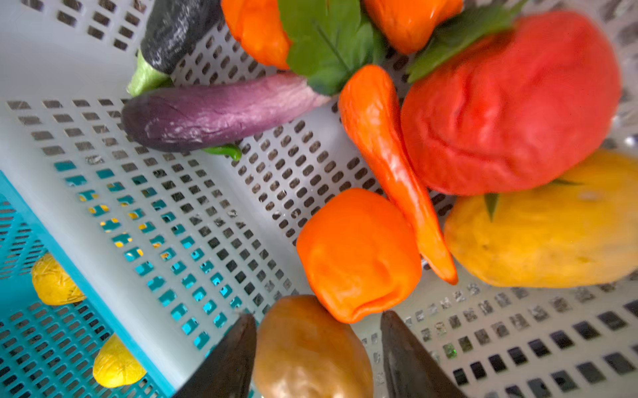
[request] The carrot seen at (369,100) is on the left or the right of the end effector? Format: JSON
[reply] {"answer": "right"}
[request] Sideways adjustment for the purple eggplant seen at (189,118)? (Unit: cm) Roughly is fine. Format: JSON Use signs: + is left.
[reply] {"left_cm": 8}
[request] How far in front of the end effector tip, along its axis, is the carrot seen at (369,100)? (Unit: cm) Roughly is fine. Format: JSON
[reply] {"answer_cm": 7}
